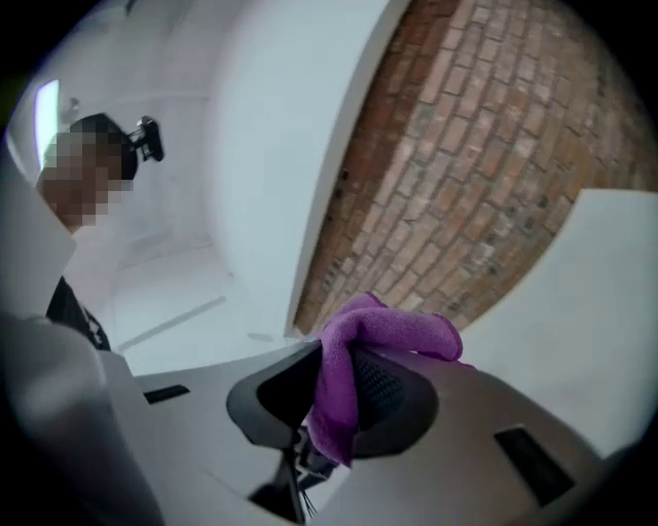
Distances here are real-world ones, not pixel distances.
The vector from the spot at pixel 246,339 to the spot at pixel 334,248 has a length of 118.9 cm.
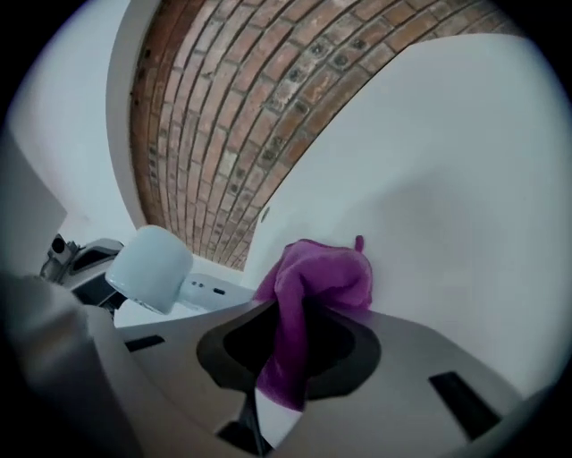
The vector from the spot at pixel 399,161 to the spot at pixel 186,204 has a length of 82.1 cm.
